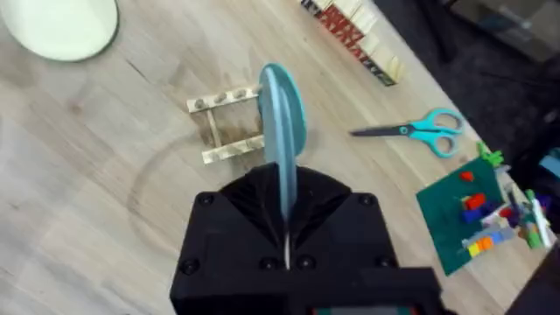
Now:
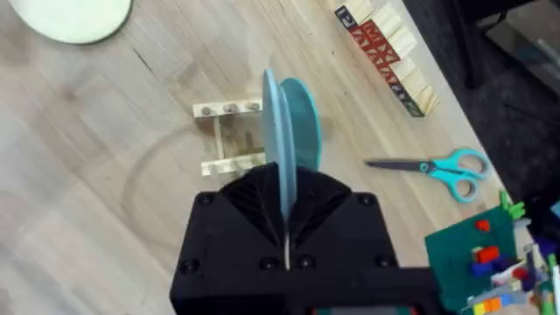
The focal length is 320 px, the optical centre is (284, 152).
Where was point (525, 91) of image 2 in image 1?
[497, 57]
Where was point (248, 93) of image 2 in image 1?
[235, 84]
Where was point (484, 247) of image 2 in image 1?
[471, 195]
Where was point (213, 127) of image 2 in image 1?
[207, 119]
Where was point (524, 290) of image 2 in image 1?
[511, 226]
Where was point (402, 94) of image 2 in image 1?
[373, 67]
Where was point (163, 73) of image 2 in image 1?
[155, 77]
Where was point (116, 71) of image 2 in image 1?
[113, 81]
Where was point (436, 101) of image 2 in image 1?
[404, 68]
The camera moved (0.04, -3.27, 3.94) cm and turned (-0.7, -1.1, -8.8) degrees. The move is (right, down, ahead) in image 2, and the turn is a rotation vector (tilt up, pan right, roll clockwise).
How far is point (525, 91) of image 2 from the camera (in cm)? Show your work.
Match in image 1: (497, 57)
Lens distortion: small
With the camera's turn undone = (497, 57) rotated by (0.7, 1.1, 8.8) degrees = (519, 86)
Parallax in x = 519 - 525 = -6 px, too small to triangulate
Estimated depth ≈ 168.4 cm
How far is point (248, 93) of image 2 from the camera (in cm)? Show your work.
Match in image 1: (235, 84)
Lens distortion: small
With the camera's turn undone = (235, 84) rotated by (0.7, 1.1, 8.8) degrees = (252, 74)
Parallax in y = 74 - 93 = -19 px
Pixels from centre = 74 - 152 = -78 px
Depth = (focal length · move down - pixels from centre · move ahead) / parallax = (320 · (-3.27) - (-78) · 3.94) / (-19) = (-1046.4 - (-307.32)) / (-19) = -739.08 / (-19) = 38.9 cm
